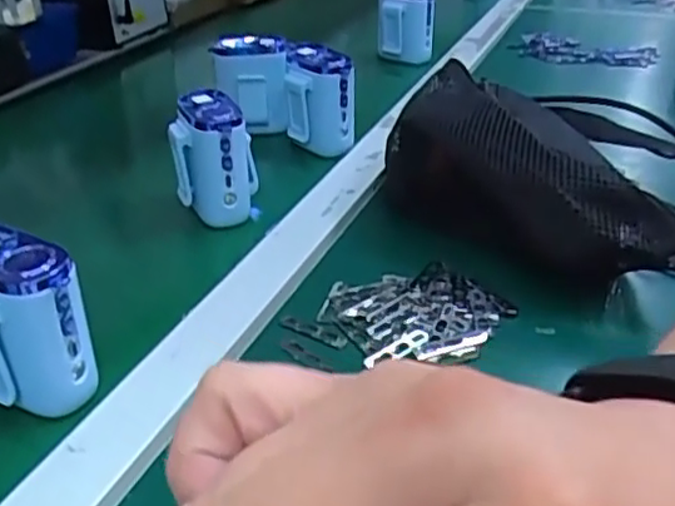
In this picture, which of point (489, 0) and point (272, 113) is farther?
point (489, 0)

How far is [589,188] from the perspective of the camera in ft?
1.42

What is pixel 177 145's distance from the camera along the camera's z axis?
53.5 cm

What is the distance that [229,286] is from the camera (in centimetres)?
46.9

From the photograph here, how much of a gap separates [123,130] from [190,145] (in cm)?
50.8

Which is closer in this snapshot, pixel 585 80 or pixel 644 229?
pixel 644 229

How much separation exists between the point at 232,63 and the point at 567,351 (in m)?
0.41

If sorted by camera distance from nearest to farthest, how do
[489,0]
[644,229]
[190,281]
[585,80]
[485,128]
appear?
[644,229] → [485,128] → [585,80] → [190,281] → [489,0]

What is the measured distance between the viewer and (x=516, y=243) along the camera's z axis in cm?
46.7

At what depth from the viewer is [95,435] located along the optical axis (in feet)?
1.17

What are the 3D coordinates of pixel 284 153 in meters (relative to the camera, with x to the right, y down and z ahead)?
(-0.048, -0.090, 0.685)

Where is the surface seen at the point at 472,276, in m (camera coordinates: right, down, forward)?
(0.085, 0.015, 0.477)

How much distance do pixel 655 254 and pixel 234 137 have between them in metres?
0.28

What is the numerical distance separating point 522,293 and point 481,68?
21.94 inches

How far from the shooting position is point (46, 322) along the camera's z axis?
0.35 metres

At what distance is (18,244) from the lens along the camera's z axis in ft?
1.19

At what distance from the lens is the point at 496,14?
1042mm

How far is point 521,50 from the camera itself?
3.110ft

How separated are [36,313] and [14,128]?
1.937 ft

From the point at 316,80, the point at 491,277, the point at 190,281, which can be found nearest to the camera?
the point at 491,277

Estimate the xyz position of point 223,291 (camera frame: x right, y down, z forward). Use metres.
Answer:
(-0.070, 0.023, 0.462)

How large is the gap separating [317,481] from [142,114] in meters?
0.96
